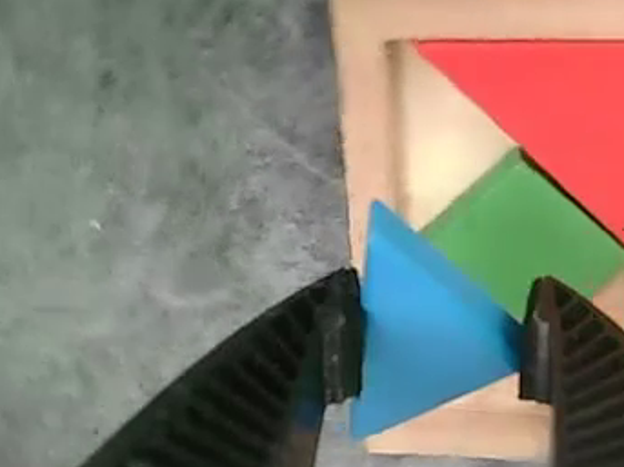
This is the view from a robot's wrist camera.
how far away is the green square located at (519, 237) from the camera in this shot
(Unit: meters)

0.170 meters

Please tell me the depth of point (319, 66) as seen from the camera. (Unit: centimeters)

16.8 centimeters

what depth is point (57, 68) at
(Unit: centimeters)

17.8 centimeters

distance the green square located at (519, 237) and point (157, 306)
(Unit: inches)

3.5 inches

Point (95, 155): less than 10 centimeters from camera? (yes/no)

no

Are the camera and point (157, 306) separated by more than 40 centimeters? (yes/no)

no

